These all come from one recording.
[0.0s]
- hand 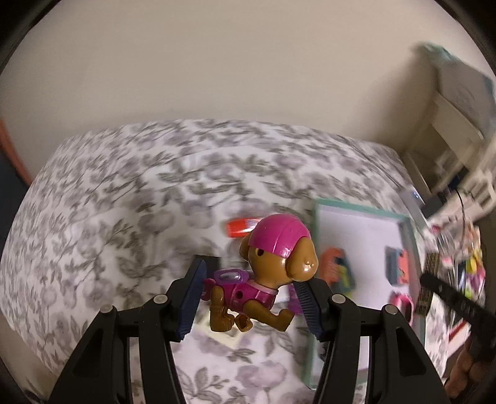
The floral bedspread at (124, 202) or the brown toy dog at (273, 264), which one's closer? the brown toy dog
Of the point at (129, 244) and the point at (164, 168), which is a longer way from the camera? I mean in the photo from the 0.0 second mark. the point at (164, 168)
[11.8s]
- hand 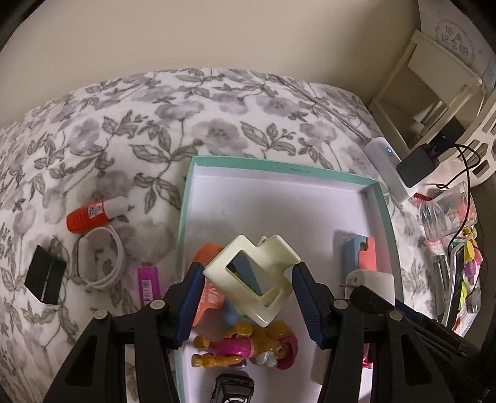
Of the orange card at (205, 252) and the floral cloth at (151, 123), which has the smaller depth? the orange card
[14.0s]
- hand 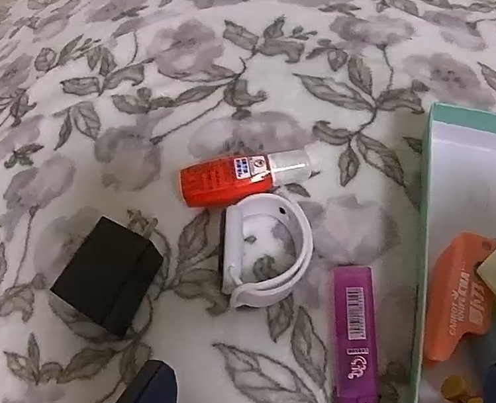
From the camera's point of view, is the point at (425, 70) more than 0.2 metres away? yes
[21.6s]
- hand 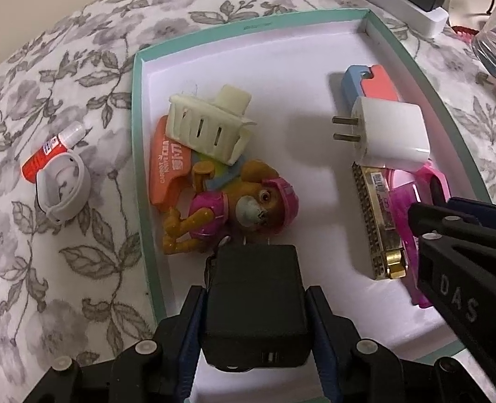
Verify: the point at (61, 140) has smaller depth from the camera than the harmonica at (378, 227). no
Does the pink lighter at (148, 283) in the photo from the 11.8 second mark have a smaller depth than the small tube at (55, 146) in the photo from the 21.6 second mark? yes
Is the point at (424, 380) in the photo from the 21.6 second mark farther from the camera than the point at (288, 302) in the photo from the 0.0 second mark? no
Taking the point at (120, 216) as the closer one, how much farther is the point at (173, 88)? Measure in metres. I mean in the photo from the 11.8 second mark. 0.109 metres
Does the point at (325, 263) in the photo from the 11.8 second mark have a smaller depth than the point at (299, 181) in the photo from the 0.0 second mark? yes
